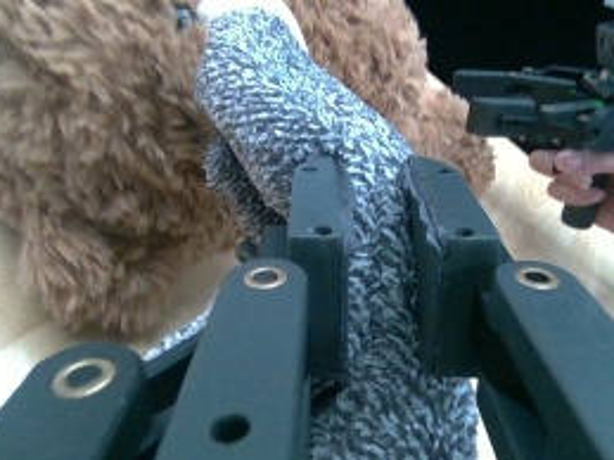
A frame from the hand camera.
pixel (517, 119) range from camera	32 centimetres
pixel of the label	no label in view
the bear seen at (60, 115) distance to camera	15 centimetres
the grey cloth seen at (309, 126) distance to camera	11 centimetres
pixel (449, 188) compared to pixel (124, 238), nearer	pixel (449, 188)
